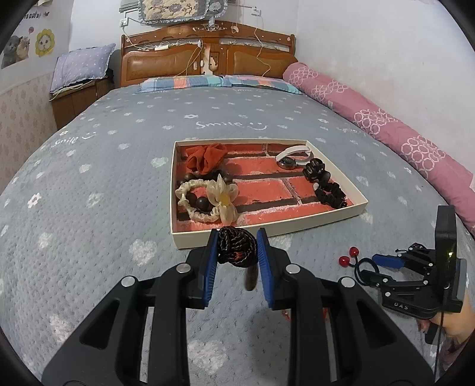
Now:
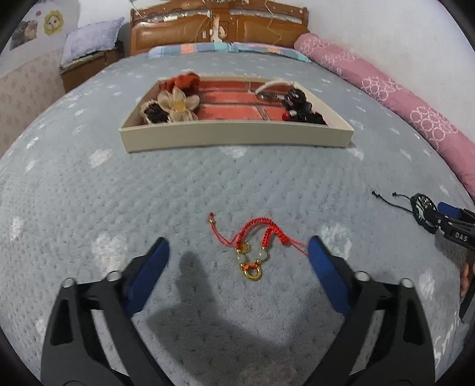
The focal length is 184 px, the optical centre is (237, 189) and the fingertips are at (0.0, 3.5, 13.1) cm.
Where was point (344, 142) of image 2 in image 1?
[359, 212]
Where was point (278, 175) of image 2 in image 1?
[320, 263]
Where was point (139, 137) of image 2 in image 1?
[192, 238]
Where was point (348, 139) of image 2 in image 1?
[362, 209]
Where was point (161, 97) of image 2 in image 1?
[209, 189]
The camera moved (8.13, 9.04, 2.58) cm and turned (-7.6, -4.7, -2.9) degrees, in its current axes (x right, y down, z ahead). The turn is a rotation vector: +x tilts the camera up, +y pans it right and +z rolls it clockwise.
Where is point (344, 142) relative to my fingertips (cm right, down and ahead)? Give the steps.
Same point in image 1: (359, 212)
Lens distortion: too large to triangulate
Estimated depth ≈ 24.5 cm
Right of the camera ≈ 16.6 cm
Down from the camera ≈ -7.2 cm
From the fingertips = (right, down, depth) − fingertips = (16.6, -7.2, 24.5) − (0.0, 3.5, 13.1) = (16.6, -10.7, 11.4) cm
Between the fingers? no
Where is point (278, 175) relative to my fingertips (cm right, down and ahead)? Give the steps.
Same point in image 1: (320, 263)
Lens distortion: too large to triangulate
Estimated depth ≈ 19.4 cm
Right of the camera = (x − centre x) × depth ÷ focal length = (278 − 237) × 19.4 ÷ 184 = 4.3 cm
Down from the camera = (y − centre y) × depth ÷ focal length = (175 − 189) × 19.4 ÷ 184 = -1.5 cm
From the fingertips = (right, down, depth) − fingertips = (4.3, -1.5, 19.4) − (0.0, 3.5, 13.1) = (4.3, -5.0, 6.3) cm
Between the fingers? no
